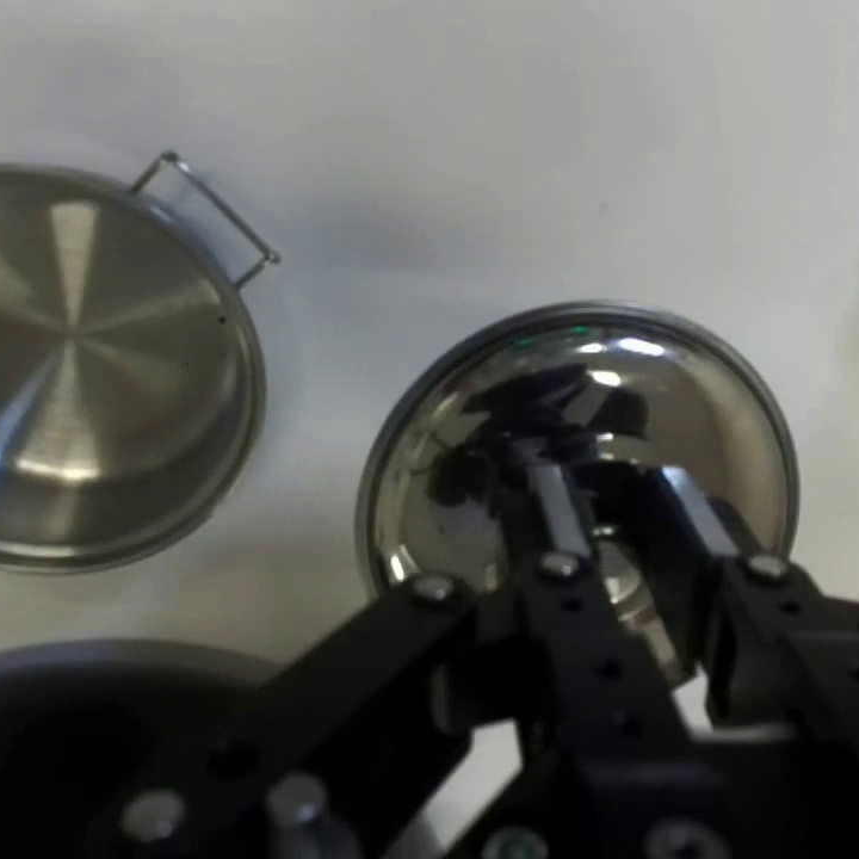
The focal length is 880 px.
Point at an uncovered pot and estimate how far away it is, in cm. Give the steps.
Location: (30, 359)
Endpoints: (26, 166), (26, 567)
Size in pixels = 567 - 166 = 401 px
Actual size: about 10.2 cm
Distance from the camera = focal length * actual size / size in pixels = 880 * 10.2 / 401 = 22.4 cm
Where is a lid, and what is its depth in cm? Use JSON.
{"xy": [697, 411], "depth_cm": 19.0}
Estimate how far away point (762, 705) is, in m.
0.110
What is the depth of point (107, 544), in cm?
23.0
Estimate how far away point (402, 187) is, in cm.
23.1
